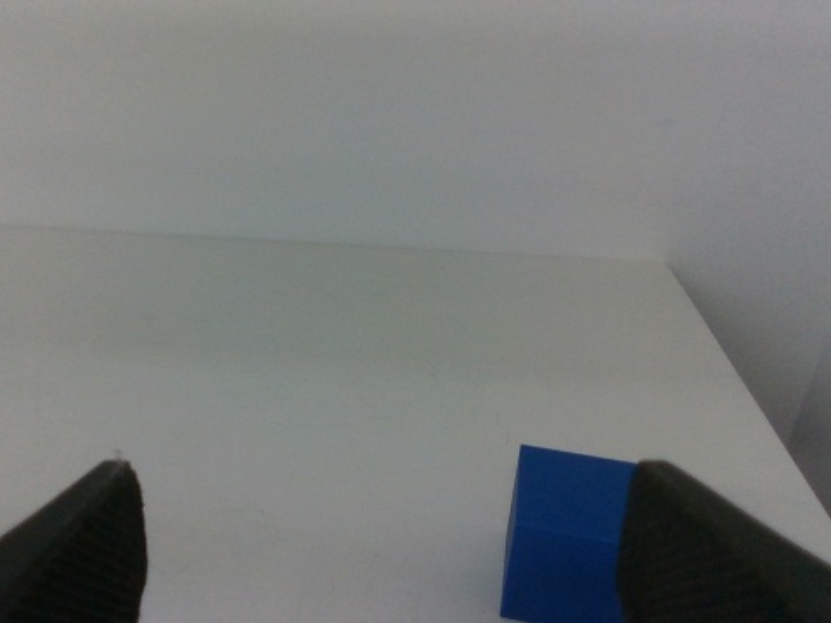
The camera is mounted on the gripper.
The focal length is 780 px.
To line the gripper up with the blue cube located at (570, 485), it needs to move 8.2 cm to the right.
